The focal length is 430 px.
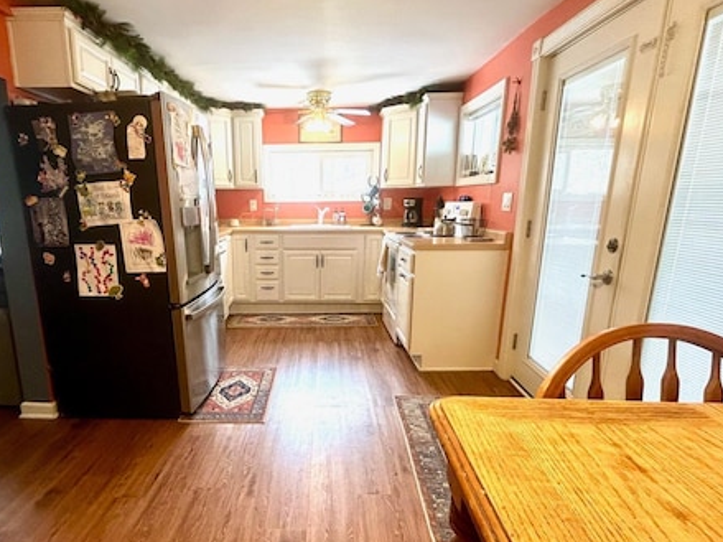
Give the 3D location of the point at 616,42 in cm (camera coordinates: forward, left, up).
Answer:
(210, -106, 97)

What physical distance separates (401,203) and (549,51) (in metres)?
2.47

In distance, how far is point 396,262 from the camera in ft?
12.0

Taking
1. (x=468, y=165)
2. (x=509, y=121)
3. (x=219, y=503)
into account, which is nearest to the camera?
(x=219, y=503)

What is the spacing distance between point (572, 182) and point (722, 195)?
33.1 inches

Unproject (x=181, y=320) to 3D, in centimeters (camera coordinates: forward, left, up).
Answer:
(217, 97, -27)

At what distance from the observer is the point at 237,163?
447 centimetres

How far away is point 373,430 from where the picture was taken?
229cm

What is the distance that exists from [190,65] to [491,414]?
3378 mm

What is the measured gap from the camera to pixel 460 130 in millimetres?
4062

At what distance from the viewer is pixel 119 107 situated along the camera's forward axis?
1.96 meters

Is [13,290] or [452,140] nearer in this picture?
[13,290]

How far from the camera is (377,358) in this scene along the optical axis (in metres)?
3.34

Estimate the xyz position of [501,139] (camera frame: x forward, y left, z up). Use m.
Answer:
(3.13, -0.90, 0.87)

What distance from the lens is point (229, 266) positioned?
409 centimetres

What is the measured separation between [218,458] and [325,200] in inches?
139

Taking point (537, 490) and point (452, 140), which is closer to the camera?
point (537, 490)

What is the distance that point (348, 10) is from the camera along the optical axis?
7.96 ft

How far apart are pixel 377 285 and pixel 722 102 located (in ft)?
10.1

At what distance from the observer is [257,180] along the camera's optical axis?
14.9 feet

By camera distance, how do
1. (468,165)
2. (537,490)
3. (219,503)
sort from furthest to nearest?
1. (468,165)
2. (219,503)
3. (537,490)

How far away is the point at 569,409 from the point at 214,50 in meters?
3.05
